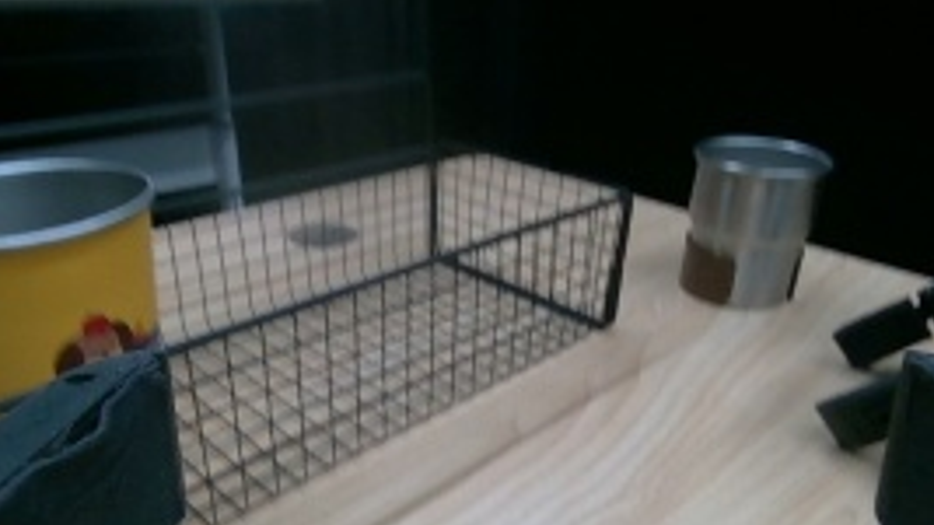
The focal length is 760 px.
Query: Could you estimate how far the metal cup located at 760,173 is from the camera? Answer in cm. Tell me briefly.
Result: Maybe 41.1 centimeters.
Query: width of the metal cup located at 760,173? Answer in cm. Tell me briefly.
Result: It measures about 6.5 centimeters.
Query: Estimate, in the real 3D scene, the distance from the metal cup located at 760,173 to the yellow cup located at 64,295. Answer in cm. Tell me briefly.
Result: It's about 34.6 centimeters.
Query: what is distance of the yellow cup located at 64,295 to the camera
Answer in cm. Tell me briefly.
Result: 22.6 centimeters from the camera.
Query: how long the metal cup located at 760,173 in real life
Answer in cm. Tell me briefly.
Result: Somewhere around 10.6 centimeters.
